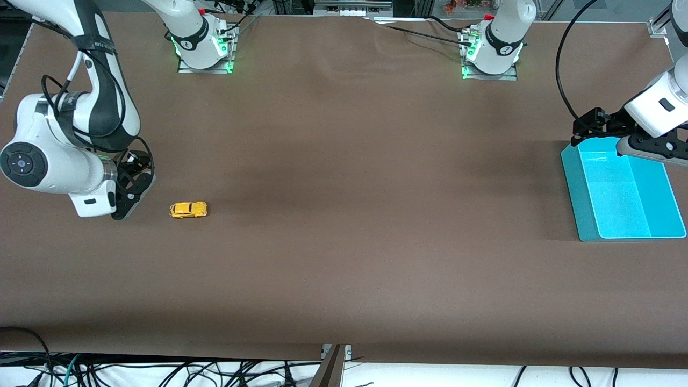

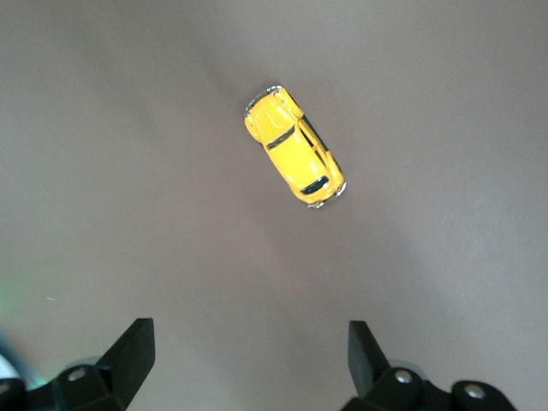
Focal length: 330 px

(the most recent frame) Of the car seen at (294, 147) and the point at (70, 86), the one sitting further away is the point at (70, 86).
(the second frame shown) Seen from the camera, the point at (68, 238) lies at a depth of 39.0cm.
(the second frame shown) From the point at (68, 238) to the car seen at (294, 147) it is 29.9cm.
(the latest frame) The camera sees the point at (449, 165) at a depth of 28.6cm.
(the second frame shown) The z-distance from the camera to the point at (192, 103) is 31.0cm.
